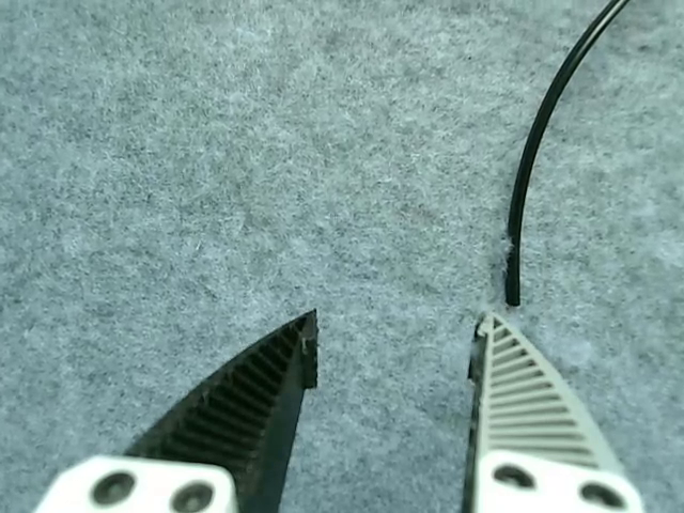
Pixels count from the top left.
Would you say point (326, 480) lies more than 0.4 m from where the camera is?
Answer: no
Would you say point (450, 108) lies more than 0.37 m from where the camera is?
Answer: no
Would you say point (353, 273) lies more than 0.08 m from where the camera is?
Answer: yes
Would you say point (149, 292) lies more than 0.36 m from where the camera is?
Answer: no
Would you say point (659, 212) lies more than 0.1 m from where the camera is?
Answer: yes
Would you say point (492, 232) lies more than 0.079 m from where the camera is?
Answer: yes
